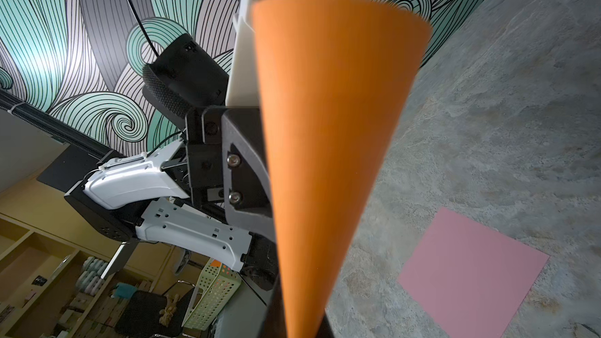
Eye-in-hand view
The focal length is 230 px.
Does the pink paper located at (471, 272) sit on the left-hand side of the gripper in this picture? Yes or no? no
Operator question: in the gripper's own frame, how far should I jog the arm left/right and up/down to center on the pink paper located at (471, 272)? 203 mm to the right, then 141 mm down
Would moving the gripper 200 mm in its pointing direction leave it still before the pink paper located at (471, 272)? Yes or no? no
